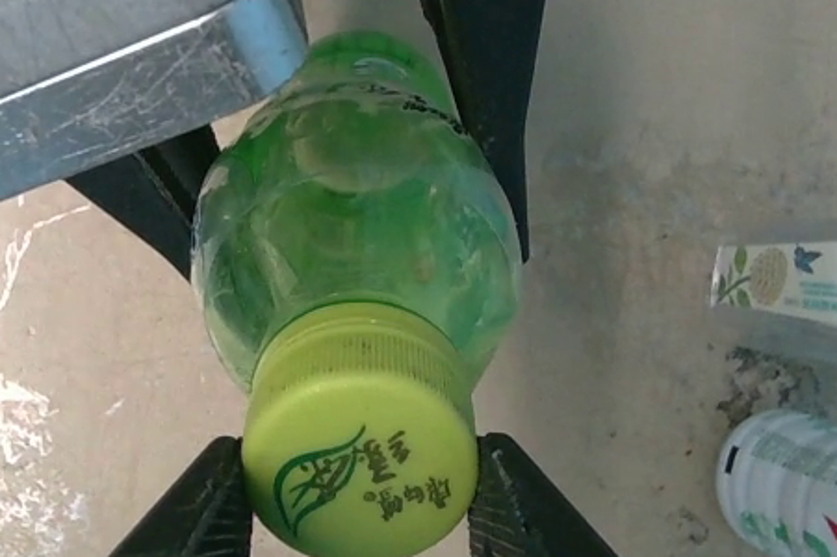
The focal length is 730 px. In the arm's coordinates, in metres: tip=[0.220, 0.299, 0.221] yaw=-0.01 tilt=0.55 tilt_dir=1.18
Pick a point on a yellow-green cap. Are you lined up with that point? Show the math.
Yellow-green cap: pixel (359, 446)
Spot straight below the gripper: (360, 472)
Gap right in the picture ≈ -0.003 m
Gap up in the picture ≈ 0.006 m
Picture right, in the arm's axes = (cos(yaw), sin(yaw)) = (cos(-0.01), sin(-0.01)) = (1.000, -0.010)
Picture up, in the arm's axes = (-sin(yaw), cos(yaw)) = (0.010, 1.000)
Move = gap right × picture right + gap up × picture up = -0.003 × (1.000, -0.010) + 0.006 × (0.010, 1.000) = (-0.003, 0.006) m
Goal = tip + move = (0.220, 0.299) + (-0.003, 0.006) = (0.217, 0.305) m
Length of the move = √((-0.003)² + 0.006²) = 0.007 m
Lined up (within 0.02 m)? 0.007 < 0.02, so yes
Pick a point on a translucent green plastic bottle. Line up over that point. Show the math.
Translucent green plastic bottle: pixel (359, 264)
Spot straight below the gripper: (360, 472)
Gap right in the picture ≈ 0.002 m
Gap up in the picture ≈ 0.027 m
Picture right, in the arm's axes = (cos(yaw), sin(yaw)) = (cos(-0.01), sin(-0.01)) = (1.000, -0.010)
Picture up, in the arm's axes = (-sin(yaw), cos(yaw)) = (0.010, 1.000)
Move = gap right × picture right + gap up × picture up = 0.002 × (1.000, -0.010) + 0.027 × (0.010, 1.000) = (0.002, 0.027) m
Goal = tip + move = (0.220, 0.299) + (0.002, 0.027) = (0.222, 0.326) m
Length of the move = √(0.002² + 0.027²) = 0.027 m
Lined up before the move (within 0.02 m)? 0.027 ≥ 0.02, so no
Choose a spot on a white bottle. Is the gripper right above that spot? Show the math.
White bottle: pixel (834, 502)
Spot straight below the gripper: (360, 472)
Gap right in the picture ≈ 0.220 m
Gap up in the picture ≈ -0.071 m
Picture right, in the arm's axes = (cos(yaw), sin(yaw)) = (cos(-0.01), sin(-0.01)) = (1.000, -0.010)
Picture up, in the arm's axes = (-sin(yaw), cos(yaw)) = (0.010, 1.000)
Move = gap right × picture right + gap up × picture up = 0.220 × (1.000, -0.010) + (-0.071) × (0.010, 1.000) = (0.219, -0.073) m
Goal = tip + move = (0.220, 0.299) + (0.219, -0.073) = (0.439, 0.226) m
Length of the move = √(0.219² + (-0.073)²) = 0.231 m
Lined up (within 0.02 m)? 0.231 ≥ 0.02, so no
